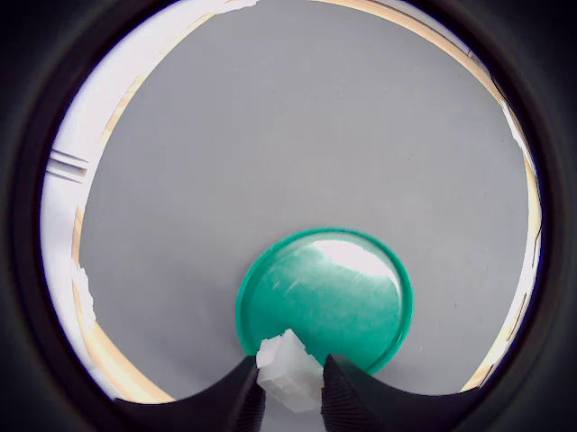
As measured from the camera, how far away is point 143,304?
0.411ft

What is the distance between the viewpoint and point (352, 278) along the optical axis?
111 millimetres

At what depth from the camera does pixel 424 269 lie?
0.363 ft

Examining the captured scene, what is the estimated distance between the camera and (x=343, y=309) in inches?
4.34

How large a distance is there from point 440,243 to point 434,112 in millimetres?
82

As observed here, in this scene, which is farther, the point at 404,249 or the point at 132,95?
the point at 132,95

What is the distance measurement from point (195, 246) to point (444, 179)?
0.457 ft

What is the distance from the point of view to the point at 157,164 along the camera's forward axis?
0.432ft

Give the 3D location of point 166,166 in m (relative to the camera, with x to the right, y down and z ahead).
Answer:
(-0.074, -0.034, 0.131)

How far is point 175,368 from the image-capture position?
120 mm

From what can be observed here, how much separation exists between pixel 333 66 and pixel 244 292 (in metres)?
0.140

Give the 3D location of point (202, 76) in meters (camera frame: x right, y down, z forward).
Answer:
(-0.062, -0.103, 0.135)

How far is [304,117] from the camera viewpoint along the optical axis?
0.124 metres

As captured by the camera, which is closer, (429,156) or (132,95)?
(429,156)

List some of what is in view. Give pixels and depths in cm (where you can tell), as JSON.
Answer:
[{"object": "green lid", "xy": [326, 297], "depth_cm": 11.2}, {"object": "white terminal", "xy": [288, 372]}]

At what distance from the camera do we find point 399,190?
11.6cm

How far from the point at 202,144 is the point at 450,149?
14.6 cm
